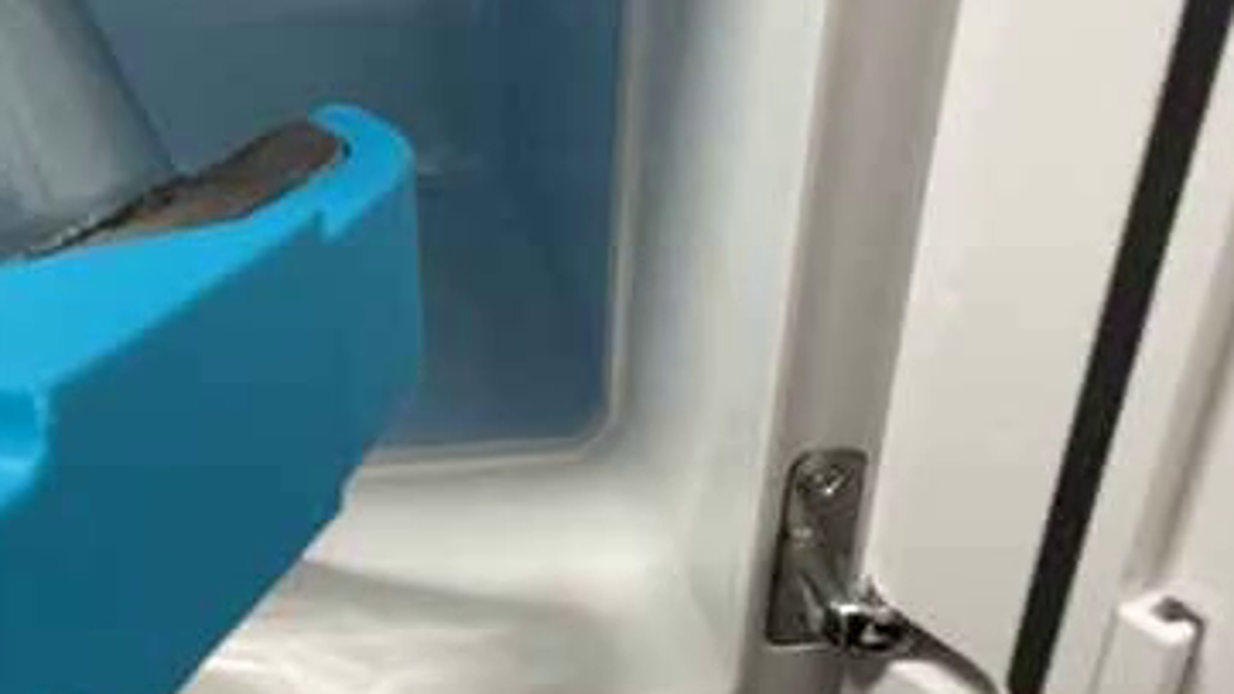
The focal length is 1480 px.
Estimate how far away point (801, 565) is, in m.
0.216
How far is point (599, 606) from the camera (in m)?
0.258
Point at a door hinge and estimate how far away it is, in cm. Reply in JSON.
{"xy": [822, 603], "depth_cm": 21.0}
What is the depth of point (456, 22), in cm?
38.3
